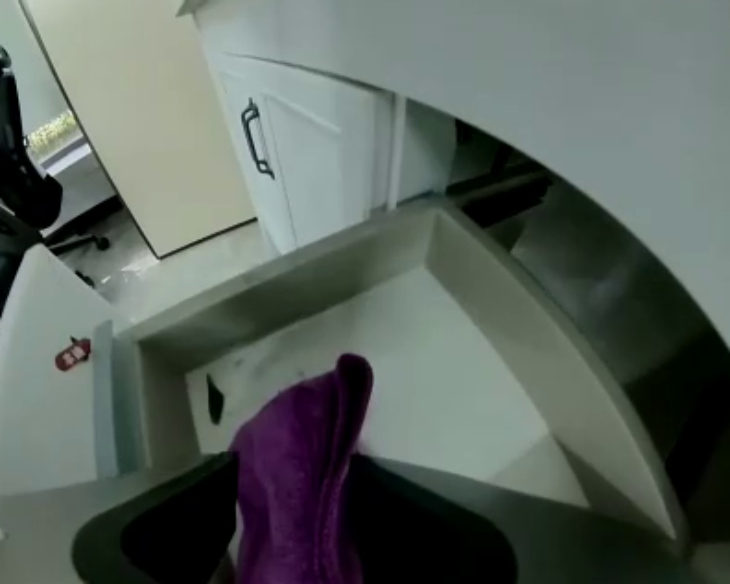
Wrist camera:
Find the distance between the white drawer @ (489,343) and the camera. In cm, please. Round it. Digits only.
18

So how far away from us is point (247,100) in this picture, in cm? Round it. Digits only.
36

